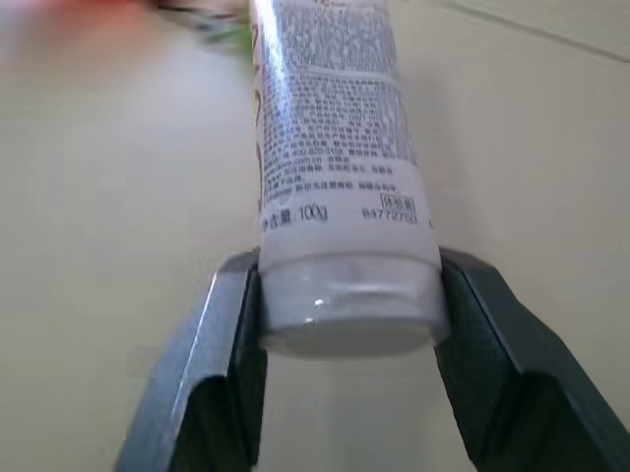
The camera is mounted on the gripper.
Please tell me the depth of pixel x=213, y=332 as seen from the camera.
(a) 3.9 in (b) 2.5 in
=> (b) 2.5 in
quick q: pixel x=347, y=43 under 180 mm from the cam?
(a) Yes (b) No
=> (a) Yes
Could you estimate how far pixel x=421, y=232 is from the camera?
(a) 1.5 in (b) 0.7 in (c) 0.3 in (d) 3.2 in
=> (d) 3.2 in
